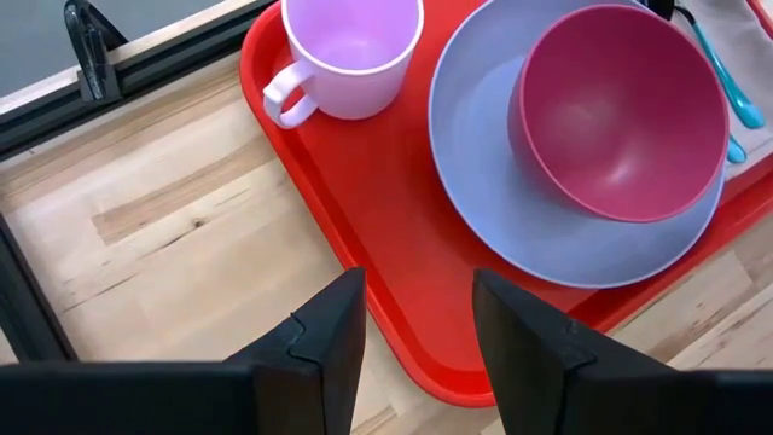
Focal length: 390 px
Q1. To get the tan napkin at (x=753, y=74) to the horizontal middle of the wrist-camera image, which way does it need to be moved sideways?
A1. left

Q2. Going by the photo, to move the tan napkin at (x=753, y=74) to where the cup at (x=353, y=36) is, would you go right or left?
A2. left

Q3. Does a 13 cm forward stroke of the gripper carry the fingertips past the cup at (x=353, y=36)?
A3. no

